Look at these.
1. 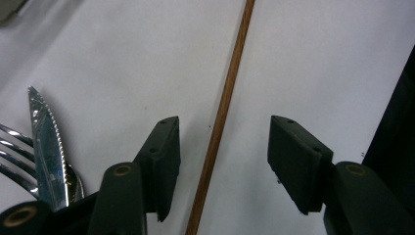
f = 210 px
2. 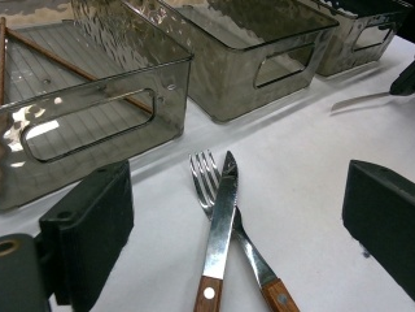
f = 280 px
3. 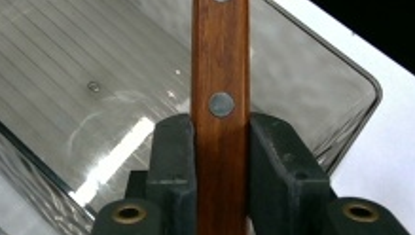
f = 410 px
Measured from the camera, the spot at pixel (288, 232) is 0.07 m away.
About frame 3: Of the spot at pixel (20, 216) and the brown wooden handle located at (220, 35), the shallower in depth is the brown wooden handle located at (220, 35).
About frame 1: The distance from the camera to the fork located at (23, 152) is 0.12 m.
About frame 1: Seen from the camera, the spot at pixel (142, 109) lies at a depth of 0.13 m.
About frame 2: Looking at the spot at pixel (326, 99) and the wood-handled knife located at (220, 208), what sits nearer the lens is the wood-handled knife located at (220, 208).
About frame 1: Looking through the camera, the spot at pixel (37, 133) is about 0.12 m away.
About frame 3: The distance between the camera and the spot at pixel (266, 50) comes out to 0.25 m.
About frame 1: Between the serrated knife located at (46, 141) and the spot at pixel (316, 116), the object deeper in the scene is the spot at pixel (316, 116).
